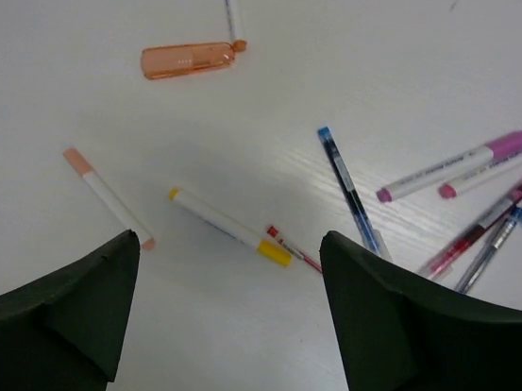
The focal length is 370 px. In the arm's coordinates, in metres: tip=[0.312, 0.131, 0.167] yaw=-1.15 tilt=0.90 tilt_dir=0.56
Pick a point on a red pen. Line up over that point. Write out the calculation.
Red pen: at (503, 208)
Where the gripper would land: (266, 216)
Offset right in the picture ≈ 0.189 m
Offset up in the picture ≈ 0.007 m
Picture right, in the arm's axes = (cos(yaw), sin(yaw)) = (cos(-1.15), sin(-1.15)) = (0.408, -0.913)
Picture up, in the arm's axes = (-sin(yaw), cos(yaw)) = (0.913, 0.408)
Move = offset right × picture right + offset up × picture up = 0.189 × (0.408, -0.913) + 0.007 × (0.913, 0.408) = (0.084, -0.170) m
Goal = tip + move = (0.312, 0.131) + (0.084, -0.170) = (0.396, -0.039) m
Distance to move = √(0.084² + (-0.170)²) = 0.190 m
Already lined up (within 0.02 m)? 0.190 ≥ 0.02, so no
